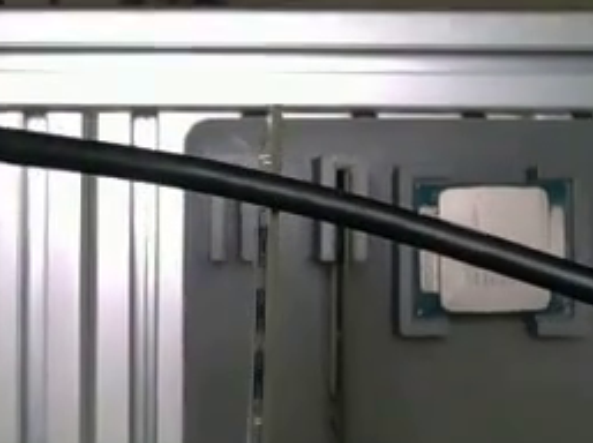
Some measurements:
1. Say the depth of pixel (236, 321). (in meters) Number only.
0.321
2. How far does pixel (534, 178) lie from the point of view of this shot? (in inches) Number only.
12.8
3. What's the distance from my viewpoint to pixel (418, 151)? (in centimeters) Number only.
32.8
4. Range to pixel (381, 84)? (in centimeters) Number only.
33.5
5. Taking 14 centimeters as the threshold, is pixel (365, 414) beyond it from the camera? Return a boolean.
true
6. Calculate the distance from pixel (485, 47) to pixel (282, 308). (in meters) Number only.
0.120
